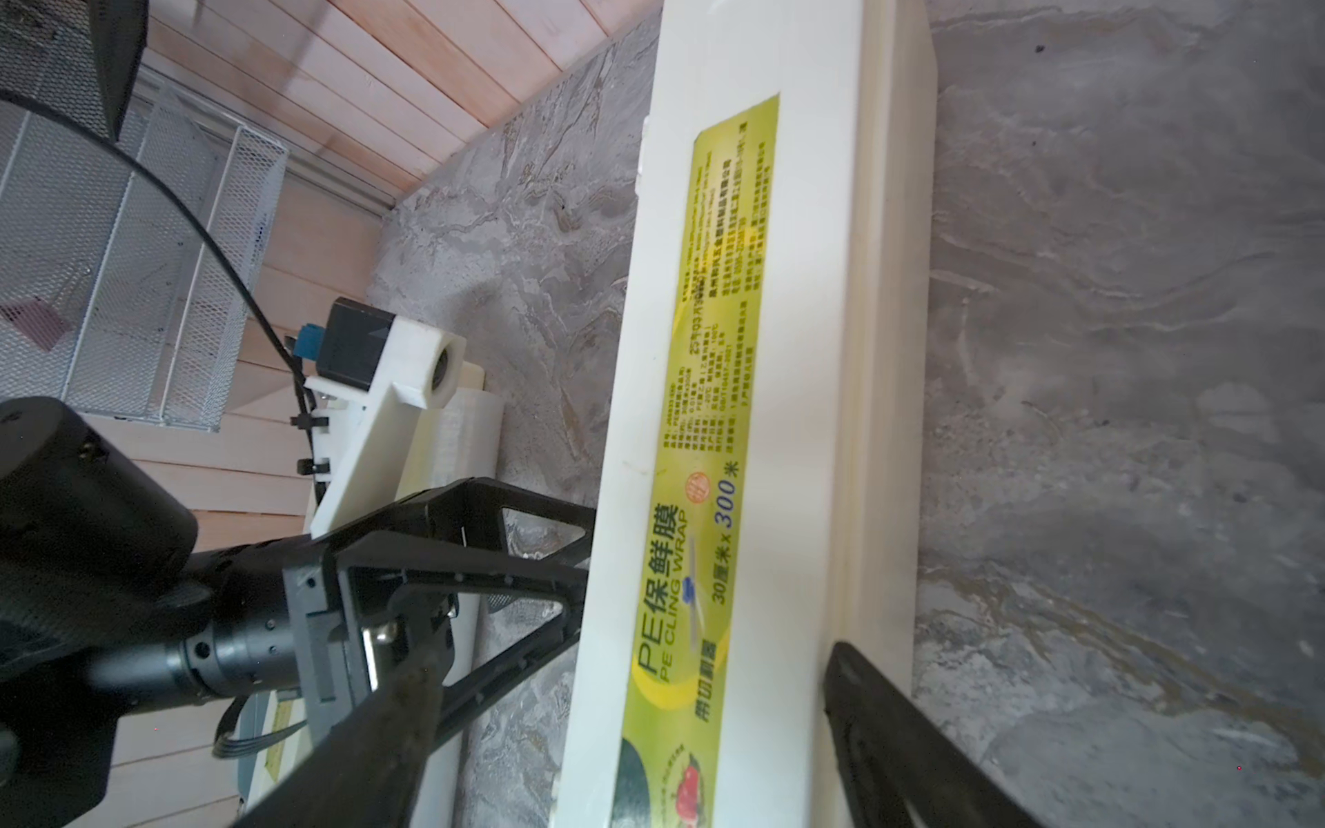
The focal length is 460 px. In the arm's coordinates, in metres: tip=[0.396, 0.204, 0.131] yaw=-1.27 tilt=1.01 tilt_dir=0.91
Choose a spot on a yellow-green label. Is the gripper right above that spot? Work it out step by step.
Yellow-green label: pixel (687, 579)
Spot straight below the gripper: (711, 655)
Offset right in the image: about -0.008 m
Offset up in the image: about 0.016 m
Image right, in the arm's axes = (cos(yaw), sin(yaw)) = (cos(-1.27), sin(-1.27)) = (0.296, -0.955)
Image up, in the arm's axes = (-sin(yaw), cos(yaw)) = (0.955, 0.296)
Move = offset right * image right + offset up * image up = -0.008 * (0.296, -0.955) + 0.016 * (0.955, 0.296) = (0.013, 0.012) m
New position = tip + move = (0.396, 0.204) + (0.013, 0.012) = (0.409, 0.216) m
Distance to move = sqrt(0.013^2 + 0.012^2) = 0.018 m
Lined up (within 0.02 m)? 0.018 < 0.02, so yes
